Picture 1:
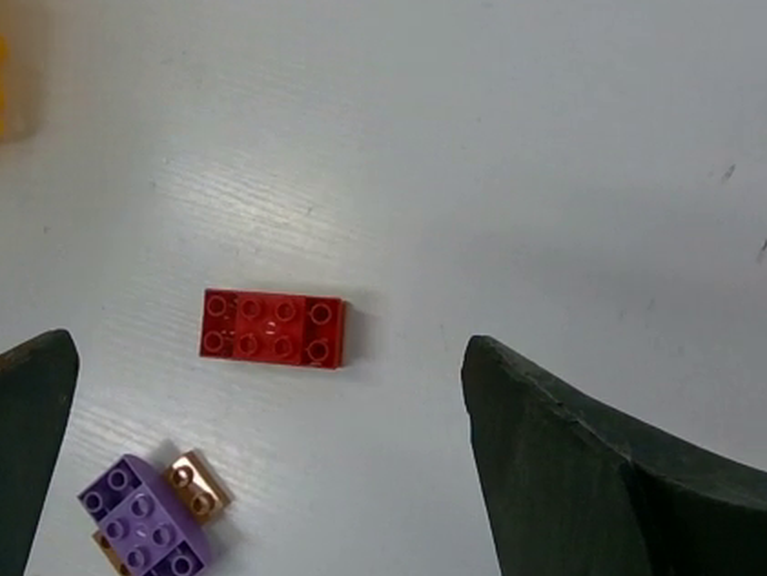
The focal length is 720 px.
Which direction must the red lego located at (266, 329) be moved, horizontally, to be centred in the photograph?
Right.
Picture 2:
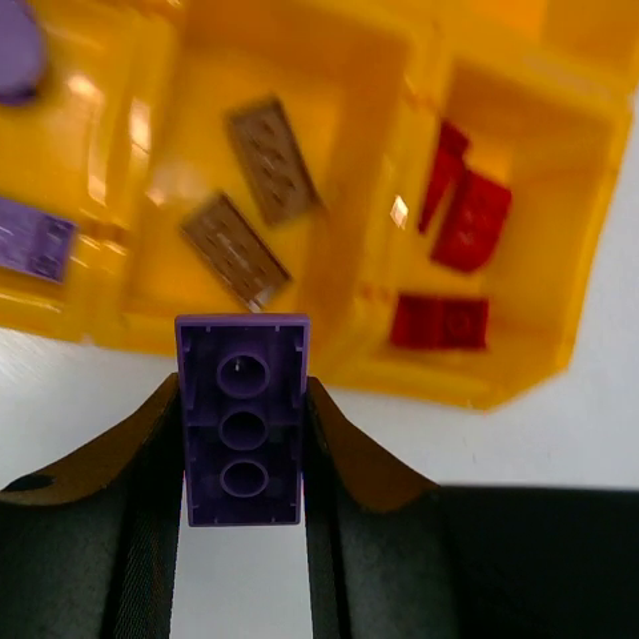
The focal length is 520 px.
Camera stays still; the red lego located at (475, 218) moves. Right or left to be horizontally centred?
Left.
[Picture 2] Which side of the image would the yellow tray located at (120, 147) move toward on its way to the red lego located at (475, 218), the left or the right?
Right.
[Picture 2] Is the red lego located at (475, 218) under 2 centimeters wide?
No.
